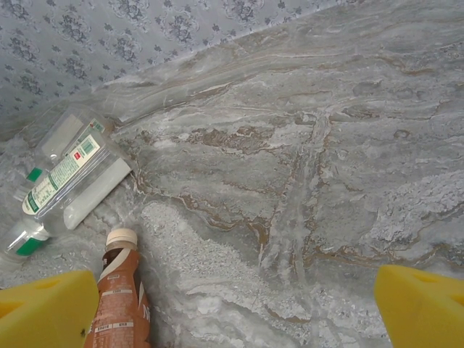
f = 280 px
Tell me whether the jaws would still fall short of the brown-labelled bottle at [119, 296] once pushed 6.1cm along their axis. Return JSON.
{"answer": true}
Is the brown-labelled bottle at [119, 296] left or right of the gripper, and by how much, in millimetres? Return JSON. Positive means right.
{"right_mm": -101}
